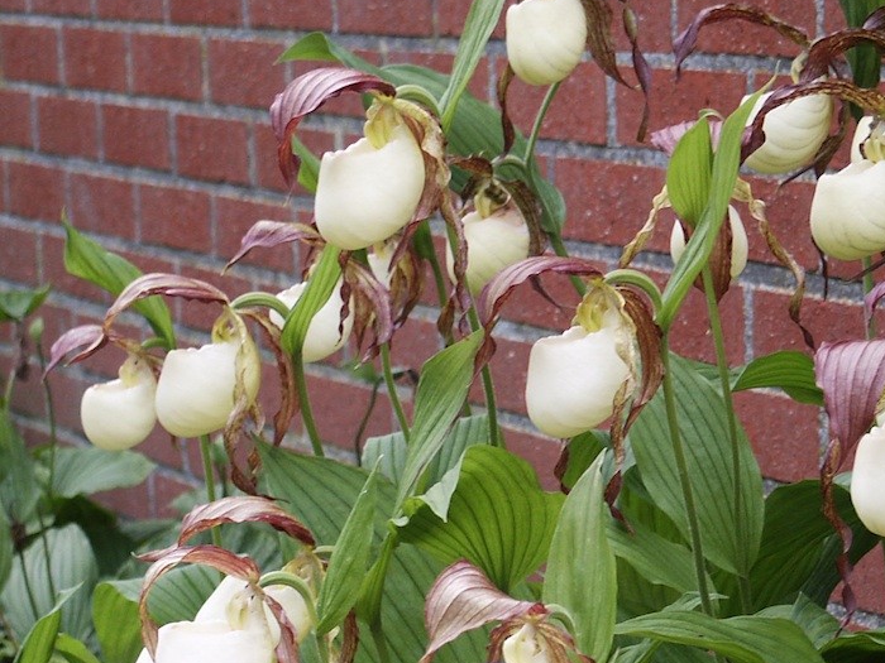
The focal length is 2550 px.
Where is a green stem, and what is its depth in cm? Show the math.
Position in the image: (731, 430)
Edges: (708, 263), (749, 611)
Apparent size = √((749 - 708)² + (611 - 263)²) = 350 px
Physical size ≈ 16.2 cm
Depth = focal length · physical size / apparent size = 2550 · 16.2 / 350 = 118.0 cm
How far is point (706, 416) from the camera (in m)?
1.257
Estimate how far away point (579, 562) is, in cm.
99.6
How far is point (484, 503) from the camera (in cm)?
114.8
